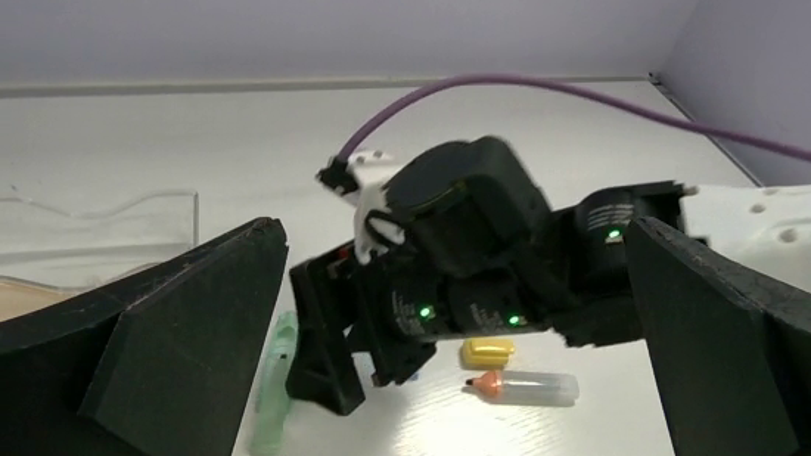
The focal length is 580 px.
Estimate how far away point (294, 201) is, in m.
0.593
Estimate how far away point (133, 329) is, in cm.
8.6
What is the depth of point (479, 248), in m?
0.297
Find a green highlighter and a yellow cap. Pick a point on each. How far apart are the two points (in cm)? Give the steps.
Green highlighter: at (273, 403), depth: about 43.7 cm
Yellow cap: at (487, 354), depth: about 50.9 cm
Gap in the image plane: about 16.5 cm
Depth gap = 50.9 - 43.7 = 7.2 cm
Distance = sqrt(gap in the image plane^2 + depth gap^2) = sqrt(16.5^2 + 7.2^2) = 18.0 cm
